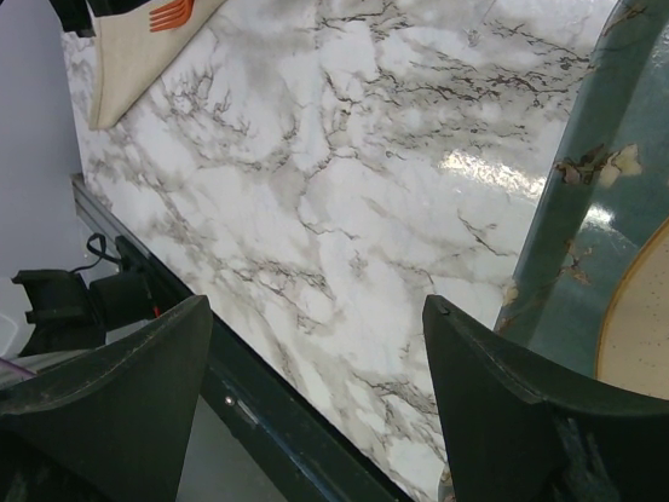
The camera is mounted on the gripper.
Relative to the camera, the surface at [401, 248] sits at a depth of twenty-six centimetres.
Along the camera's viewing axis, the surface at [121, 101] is fifty centimetres out.
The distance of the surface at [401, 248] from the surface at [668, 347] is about thirteen centimetres.
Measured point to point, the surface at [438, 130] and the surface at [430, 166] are two centimetres apart.
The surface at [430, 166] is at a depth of twenty-three centimetres.
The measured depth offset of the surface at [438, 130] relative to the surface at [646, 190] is six centimetres.
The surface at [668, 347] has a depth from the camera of fifteen centimetres.
